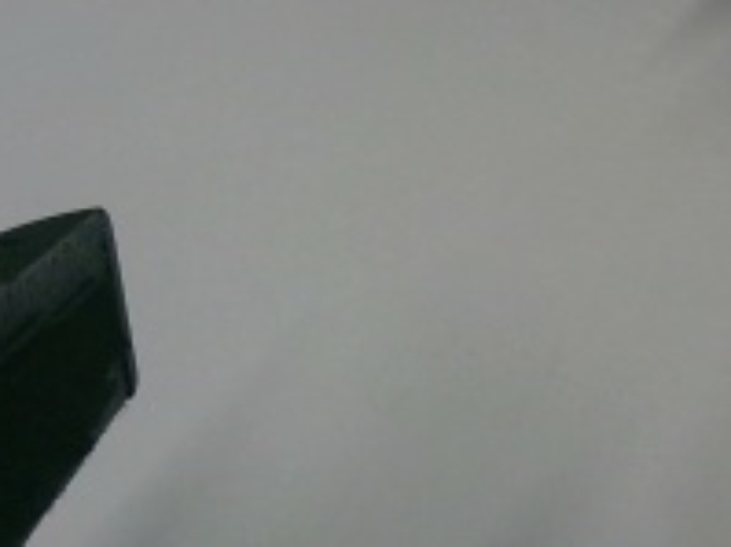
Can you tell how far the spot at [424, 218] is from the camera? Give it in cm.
21.2 centimetres
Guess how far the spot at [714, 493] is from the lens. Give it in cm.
14.2 centimetres
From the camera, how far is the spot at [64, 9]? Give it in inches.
13.2 inches
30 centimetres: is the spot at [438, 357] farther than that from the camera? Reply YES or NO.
NO
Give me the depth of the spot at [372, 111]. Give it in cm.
25.3 centimetres
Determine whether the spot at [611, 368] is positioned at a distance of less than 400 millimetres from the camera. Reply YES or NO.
YES
